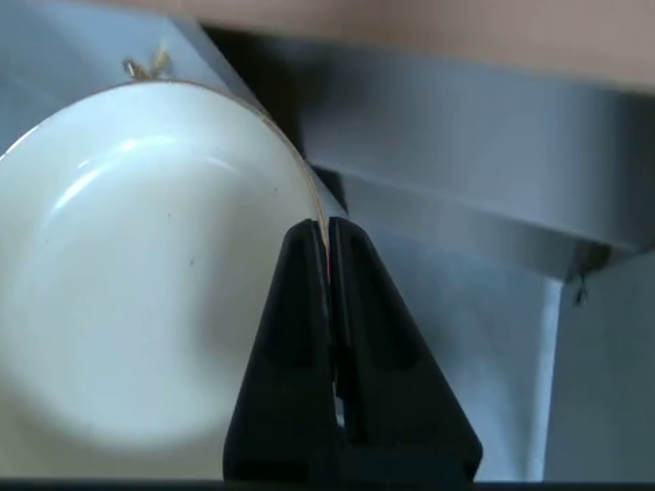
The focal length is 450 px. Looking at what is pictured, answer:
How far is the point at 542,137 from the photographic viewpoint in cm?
51.0

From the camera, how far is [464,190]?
0.522 metres

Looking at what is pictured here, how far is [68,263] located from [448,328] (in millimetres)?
829

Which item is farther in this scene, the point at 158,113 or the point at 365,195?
the point at 365,195

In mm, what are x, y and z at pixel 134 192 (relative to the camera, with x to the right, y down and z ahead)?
(-75, -20, 168)

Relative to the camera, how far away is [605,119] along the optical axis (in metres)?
0.496

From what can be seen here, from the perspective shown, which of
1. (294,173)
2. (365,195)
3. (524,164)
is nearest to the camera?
(294,173)

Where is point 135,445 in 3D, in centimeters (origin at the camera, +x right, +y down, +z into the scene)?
(-6.6, 6.9, 14.9)

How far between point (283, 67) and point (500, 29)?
0.457 meters

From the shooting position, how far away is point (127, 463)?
5.75 inches

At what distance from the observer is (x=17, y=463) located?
13.9 centimetres

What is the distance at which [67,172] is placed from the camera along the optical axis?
0.167m

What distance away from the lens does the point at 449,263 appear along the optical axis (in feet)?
3.043

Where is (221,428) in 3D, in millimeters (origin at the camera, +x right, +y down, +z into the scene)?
(-36, 62, 148)

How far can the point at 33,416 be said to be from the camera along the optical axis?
5.87 inches

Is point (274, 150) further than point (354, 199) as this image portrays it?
No

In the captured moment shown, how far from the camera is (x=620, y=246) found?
467 mm

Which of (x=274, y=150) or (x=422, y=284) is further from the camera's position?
(x=422, y=284)

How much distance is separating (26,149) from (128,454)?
4.64 inches

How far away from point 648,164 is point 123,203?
19.99 inches

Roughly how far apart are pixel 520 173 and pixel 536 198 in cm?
3.2

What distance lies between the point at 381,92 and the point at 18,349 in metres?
0.502

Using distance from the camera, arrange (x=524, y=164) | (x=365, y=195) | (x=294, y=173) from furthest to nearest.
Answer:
(x=365, y=195) → (x=524, y=164) → (x=294, y=173)
